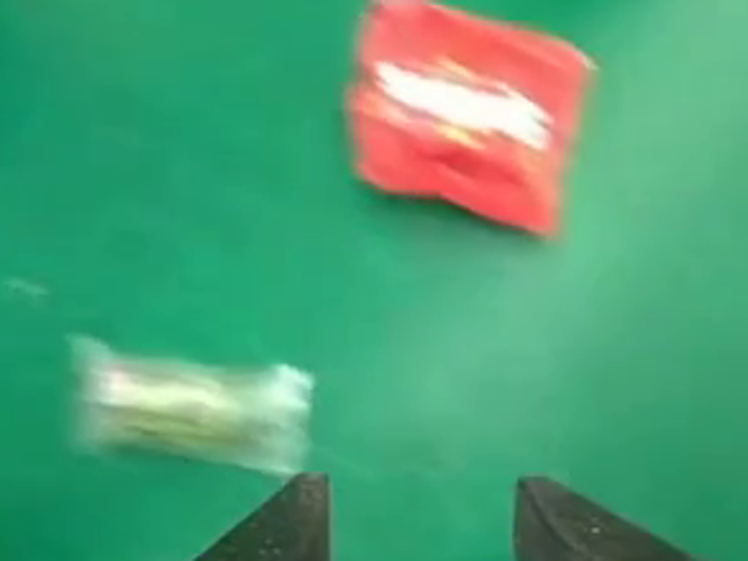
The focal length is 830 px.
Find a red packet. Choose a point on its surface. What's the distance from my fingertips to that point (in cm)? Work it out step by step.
Where the fingertips would meet: at (427, 511), depth ≈ 11.0 cm
Red packet: at (464, 93), depth ≈ 29.5 cm
Ahead = object depth − fingertip depth = 29.5 − 11.0 = 18.5 cm
Right of the fingertips ≈ 3.1 cm
Down from the fingertips ≈ -11.6 cm
Straight-line distance = √(ahead² + right² + down²) = √(18.5² + 3.1² + (-11.6)²) = 22.1 cm
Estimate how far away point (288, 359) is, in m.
0.296
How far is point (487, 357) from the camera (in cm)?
30.2
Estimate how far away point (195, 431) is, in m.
0.292
